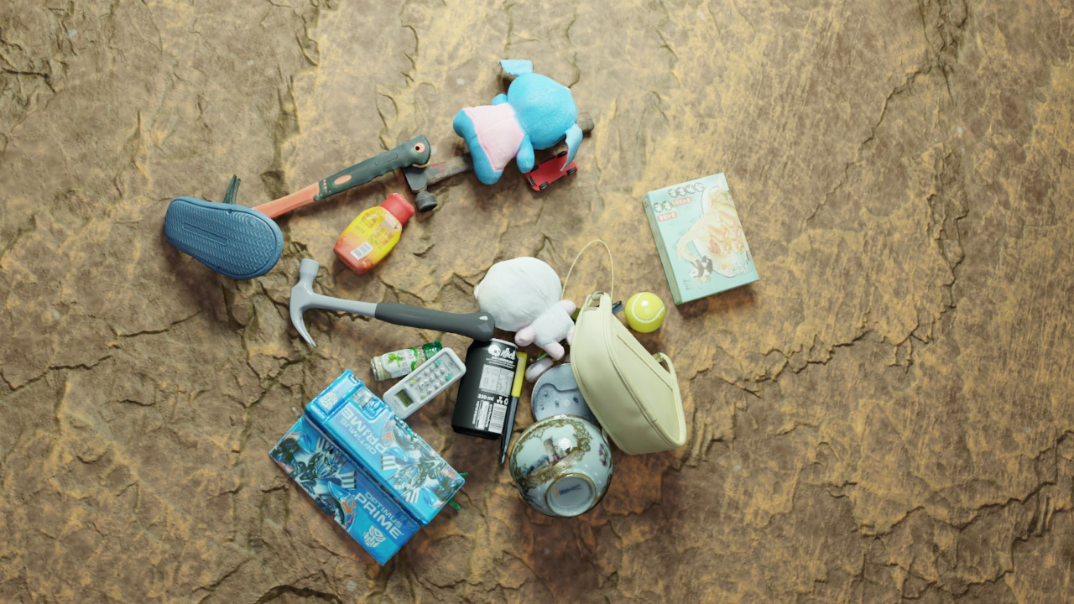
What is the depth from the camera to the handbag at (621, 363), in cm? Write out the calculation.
Opposite edges: (585, 301), (679, 447)
Real span across the line of sight ~ 26.4 cm
Span in pixels = sqrt((679 - 585)**2 + (447 - 301)**2) = 174 px
Focal length ~ 770 px
Depth = focal length * real span / span in pixels = 770 * 26.4 / 174 = 116.8 cm
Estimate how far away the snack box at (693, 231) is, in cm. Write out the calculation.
Opposite edges: (682, 182), (717, 293)
Real span across the line of sight ~ 19.5 cm
Span in pixels = sqrt((717 - 682)**2 + (293 - 182)**2) = 116 px
Depth = focal length * real span / span in pixels = 770 * 19.5 / 116 = 129.4 cm
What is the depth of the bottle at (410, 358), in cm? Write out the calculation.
Opposite edges: (371, 366), (442, 348)
Real span across the line of sight ~ 11.1 cm
Span in pixels = sqrt((442 - 371)**2 + (366 - 348)**2) = 73 px
Depth = focal length * real span / span in pixels = 770 * 11.1 / 73 = 117.1 cm
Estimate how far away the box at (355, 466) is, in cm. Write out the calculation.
Opposite edges: (309, 403), (430, 521)
Real span across the line of sight ~ 24.6 cm
Span in pixels = sqrt((430 - 309)**2 + (521 - 403)**2) = 169 px
Depth = focal length * real span / span in pixels = 770 * 24.6 / 169 = 112.1 cm
